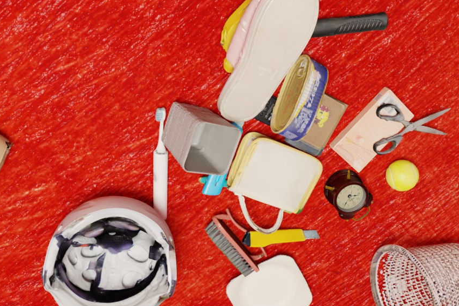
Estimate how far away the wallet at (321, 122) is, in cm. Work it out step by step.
Edges: (332, 97), (301, 150)
True span across the line of sight ≈ 11.7 cm
Span in pixels = √((332 − 301)² + (150 − 97)²) = 61 px
Focal length ≈ 490 px
Distance = focal length × true span / span in pixels = 490 × 11.7 / 61 = 94.0 cm
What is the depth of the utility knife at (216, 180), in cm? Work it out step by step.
Edges: (243, 122), (203, 194)
True span across the line of sight ≈ 15.3 cm
Span in pixels = √((243 − 203)² + (194 − 122)²) = 82 px
Distance = focal length × true span / span in pixels = 490 × 15.3 / 82 = 91.4 cm
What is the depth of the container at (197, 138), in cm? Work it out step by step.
Edges: (164, 126), (235, 151)
True span across the line of sight ≈ 13.0 cm
Span in pixels = √((235 − 164)² + (151 − 126)²) = 75 px
Distance = focal length × true span / span in pixels = 490 × 13.0 / 75 = 84.9 cm
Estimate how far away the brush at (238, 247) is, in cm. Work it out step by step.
Edges: (212, 217), (258, 270)
True span across the line of sight ≈ 14.2 cm
Span in pixels = √((258 − 212)² + (270 − 217)²) = 70 px
Distance = focal length × true span / span in pixels = 490 × 14.2 / 70 = 99.4 cm
